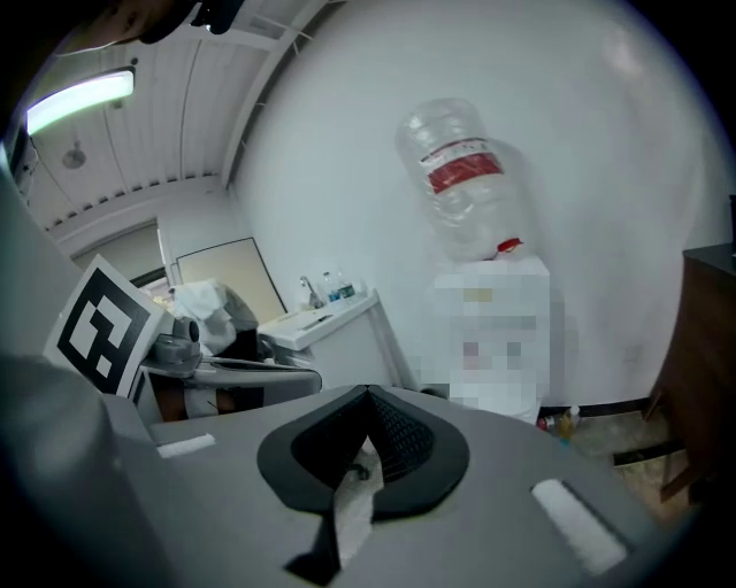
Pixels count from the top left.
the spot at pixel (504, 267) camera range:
34.9 cm.
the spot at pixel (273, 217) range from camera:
127.3 cm.
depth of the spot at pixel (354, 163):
67.4 cm.
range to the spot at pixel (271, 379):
11.8 cm.
